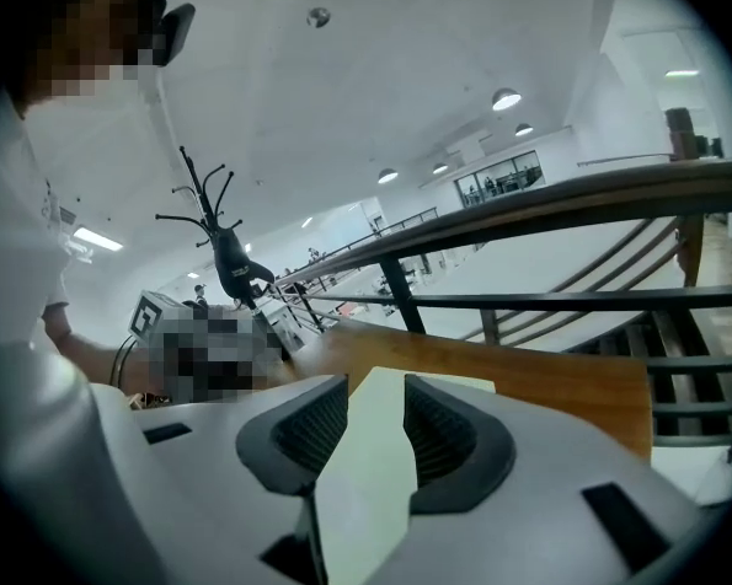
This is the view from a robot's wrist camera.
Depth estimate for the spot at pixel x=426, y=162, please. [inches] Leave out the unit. 205.5
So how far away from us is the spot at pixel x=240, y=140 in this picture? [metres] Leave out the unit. 2.247
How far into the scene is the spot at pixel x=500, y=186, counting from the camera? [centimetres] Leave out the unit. 476.7
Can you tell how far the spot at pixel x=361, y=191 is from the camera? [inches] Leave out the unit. 192.6
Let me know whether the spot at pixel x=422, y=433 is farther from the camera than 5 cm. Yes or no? Yes.
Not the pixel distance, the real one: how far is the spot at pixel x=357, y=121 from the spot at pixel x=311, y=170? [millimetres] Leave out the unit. 1500
